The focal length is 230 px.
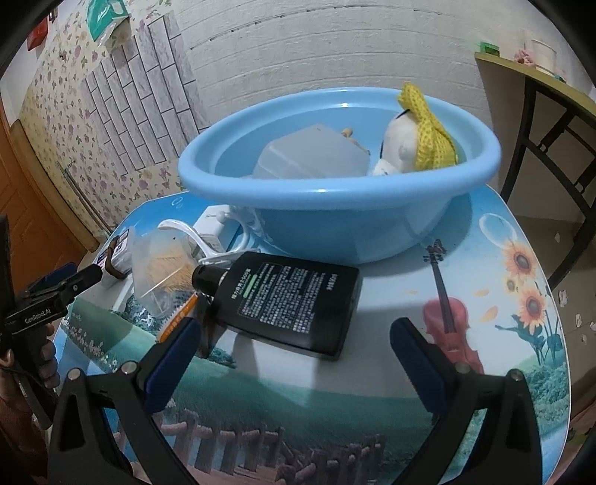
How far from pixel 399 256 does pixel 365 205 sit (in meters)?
0.11

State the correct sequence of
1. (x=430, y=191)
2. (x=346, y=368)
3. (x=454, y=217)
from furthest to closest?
1. (x=454, y=217)
2. (x=346, y=368)
3. (x=430, y=191)

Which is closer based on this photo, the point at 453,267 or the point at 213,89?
the point at 453,267

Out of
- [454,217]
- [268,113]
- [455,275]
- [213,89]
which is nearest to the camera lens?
[455,275]

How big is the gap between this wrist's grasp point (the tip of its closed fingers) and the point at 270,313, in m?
0.02

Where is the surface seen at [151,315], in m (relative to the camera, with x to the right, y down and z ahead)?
(-0.133, 0.059, 0.174)

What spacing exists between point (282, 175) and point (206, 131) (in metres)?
0.13

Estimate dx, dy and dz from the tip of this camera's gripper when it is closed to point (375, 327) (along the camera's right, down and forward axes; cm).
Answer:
(5.0, 1.2, 0.5)

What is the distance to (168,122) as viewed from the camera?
0.67m

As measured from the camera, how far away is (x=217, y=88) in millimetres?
571

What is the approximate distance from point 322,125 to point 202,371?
21.7 cm

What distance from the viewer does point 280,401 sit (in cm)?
11.4

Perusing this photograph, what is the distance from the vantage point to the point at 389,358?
11.9 centimetres

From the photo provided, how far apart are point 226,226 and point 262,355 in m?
0.12

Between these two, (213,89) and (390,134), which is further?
(213,89)

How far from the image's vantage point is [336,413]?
103mm

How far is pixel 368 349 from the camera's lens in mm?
126

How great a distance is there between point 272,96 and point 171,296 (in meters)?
0.66

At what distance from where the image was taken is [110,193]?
1.00 m

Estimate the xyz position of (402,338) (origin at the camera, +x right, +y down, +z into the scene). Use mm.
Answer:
(49, 39, 91)

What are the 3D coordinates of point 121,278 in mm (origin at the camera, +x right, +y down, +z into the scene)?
(-208, 32, 216)

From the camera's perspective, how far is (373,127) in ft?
0.77

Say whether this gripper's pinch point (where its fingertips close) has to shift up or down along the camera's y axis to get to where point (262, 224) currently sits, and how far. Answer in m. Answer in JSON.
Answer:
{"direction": "up", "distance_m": 0.054}

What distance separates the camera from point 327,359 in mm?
126

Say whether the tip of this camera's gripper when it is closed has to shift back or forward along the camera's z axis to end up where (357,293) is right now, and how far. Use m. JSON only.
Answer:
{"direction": "forward", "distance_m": 0.025}

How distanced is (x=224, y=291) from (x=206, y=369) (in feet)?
0.19

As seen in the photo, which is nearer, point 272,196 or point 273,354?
point 272,196
